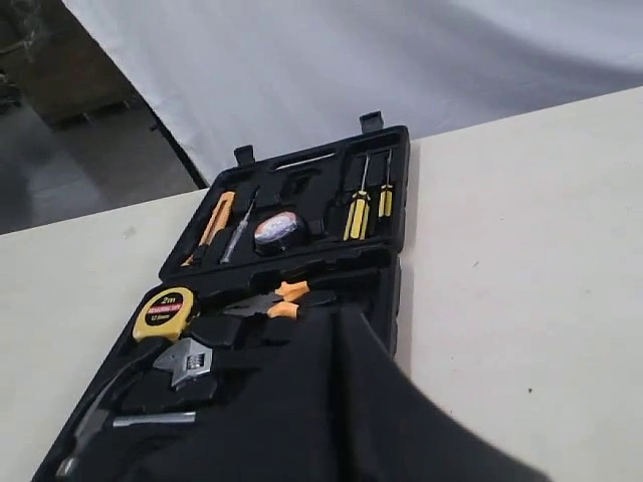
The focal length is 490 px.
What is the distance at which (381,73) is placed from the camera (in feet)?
3.024

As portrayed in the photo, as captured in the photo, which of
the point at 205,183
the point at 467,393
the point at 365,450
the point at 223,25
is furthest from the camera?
the point at 205,183

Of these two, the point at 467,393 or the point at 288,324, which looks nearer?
the point at 467,393

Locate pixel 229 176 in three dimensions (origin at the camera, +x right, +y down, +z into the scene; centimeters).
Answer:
(-12.4, -5.9, 66.9)

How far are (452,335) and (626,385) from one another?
0.372 ft

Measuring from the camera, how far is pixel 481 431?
313 mm

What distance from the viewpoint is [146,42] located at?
96.9 cm

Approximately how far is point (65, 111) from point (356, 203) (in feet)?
11.617

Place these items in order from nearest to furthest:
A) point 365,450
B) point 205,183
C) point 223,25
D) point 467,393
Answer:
point 365,450 < point 467,393 < point 223,25 < point 205,183

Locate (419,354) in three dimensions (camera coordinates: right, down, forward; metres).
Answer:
(0.074, 0.101, 0.373)

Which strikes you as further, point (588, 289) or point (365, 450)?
point (588, 289)

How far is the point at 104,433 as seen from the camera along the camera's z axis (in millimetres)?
384

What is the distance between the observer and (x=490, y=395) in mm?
329

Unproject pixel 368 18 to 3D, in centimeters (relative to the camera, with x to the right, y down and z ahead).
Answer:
(8.2, -34.9, 86.2)

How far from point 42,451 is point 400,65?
777 mm

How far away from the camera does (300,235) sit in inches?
19.57

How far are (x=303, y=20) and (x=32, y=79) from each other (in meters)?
3.182

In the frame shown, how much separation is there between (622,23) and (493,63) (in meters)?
0.194

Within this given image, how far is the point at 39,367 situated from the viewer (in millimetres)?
525

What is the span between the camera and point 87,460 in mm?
367

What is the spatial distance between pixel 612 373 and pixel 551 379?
1.41 inches

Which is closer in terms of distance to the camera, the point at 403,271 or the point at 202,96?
the point at 403,271

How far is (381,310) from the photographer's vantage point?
0.383 meters
